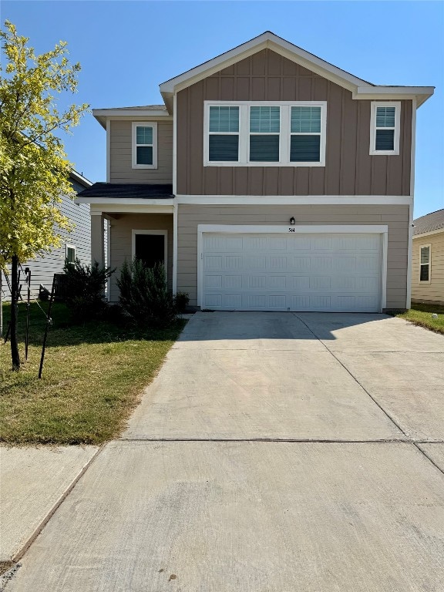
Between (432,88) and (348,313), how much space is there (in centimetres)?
606

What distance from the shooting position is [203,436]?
14.3 ft

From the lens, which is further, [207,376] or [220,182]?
[220,182]

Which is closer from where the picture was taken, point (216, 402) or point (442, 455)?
point (442, 455)

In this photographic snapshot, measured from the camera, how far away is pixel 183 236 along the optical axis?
1231 cm

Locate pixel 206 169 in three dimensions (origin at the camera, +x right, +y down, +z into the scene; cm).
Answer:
(-42, -334, 1220)

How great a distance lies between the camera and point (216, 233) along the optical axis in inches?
487

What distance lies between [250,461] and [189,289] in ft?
28.6

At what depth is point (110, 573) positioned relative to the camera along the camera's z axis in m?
2.53

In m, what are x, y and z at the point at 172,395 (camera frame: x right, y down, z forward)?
(-0.60, 1.20, 5.58)

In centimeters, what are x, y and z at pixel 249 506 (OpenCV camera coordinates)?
(19, 144, 316)

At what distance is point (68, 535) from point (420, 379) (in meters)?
4.99

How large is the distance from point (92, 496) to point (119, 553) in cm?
69

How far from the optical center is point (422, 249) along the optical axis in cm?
1966

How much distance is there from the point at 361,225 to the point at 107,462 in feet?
33.2

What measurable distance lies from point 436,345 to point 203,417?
5.35 metres

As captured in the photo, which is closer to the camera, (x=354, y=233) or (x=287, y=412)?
(x=287, y=412)

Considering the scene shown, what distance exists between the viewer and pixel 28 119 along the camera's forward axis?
5.82 metres

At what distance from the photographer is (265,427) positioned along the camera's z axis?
4586 mm

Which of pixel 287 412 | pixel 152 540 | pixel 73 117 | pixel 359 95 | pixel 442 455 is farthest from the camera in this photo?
pixel 359 95

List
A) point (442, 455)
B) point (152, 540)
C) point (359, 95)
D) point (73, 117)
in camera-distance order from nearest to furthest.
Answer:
point (152, 540) < point (442, 455) < point (73, 117) < point (359, 95)

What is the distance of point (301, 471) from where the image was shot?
3.66m

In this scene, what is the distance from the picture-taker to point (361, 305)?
1248 cm
